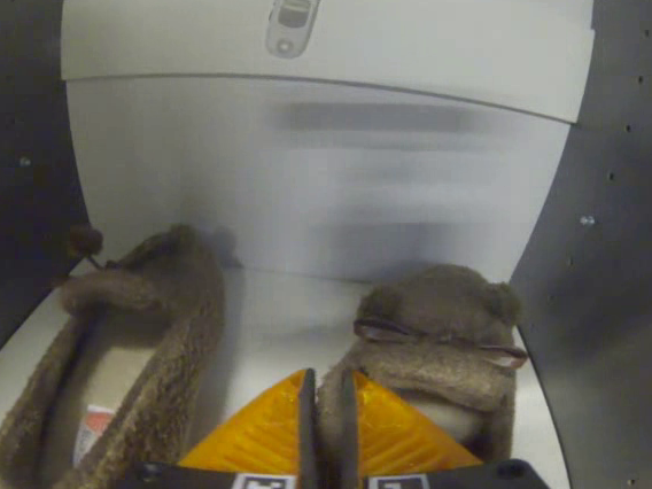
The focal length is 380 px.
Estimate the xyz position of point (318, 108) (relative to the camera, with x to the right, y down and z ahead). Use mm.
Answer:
(-5, -93, 210)

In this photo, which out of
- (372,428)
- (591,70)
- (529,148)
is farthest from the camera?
(529,148)

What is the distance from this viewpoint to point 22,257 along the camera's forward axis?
0.654 ft

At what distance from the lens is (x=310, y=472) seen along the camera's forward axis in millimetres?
76

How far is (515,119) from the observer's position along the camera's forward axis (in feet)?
0.651

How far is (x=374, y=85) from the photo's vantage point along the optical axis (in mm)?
199

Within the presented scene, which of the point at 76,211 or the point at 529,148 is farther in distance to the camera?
the point at 76,211

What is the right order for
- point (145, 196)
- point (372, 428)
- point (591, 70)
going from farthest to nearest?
1. point (145, 196)
2. point (591, 70)
3. point (372, 428)

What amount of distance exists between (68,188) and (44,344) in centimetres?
13.9

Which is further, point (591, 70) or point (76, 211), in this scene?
point (76, 211)

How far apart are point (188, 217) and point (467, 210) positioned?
0.649ft

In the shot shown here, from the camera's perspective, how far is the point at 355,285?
0.915 ft

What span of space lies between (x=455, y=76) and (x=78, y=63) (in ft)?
0.834

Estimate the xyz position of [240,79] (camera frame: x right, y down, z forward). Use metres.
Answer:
(-0.052, -0.113, 0.203)

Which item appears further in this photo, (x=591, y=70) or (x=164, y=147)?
(x=164, y=147)

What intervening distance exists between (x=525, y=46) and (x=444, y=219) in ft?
0.465

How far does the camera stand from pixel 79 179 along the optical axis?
0.832ft

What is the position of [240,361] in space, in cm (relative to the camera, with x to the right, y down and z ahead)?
(-5.0, 7.9, 20.8)

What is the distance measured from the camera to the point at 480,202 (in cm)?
23.3

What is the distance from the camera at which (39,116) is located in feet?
0.625

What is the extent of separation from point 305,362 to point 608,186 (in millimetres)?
201

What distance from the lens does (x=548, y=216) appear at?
0.212 metres

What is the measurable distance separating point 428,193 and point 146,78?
206 mm
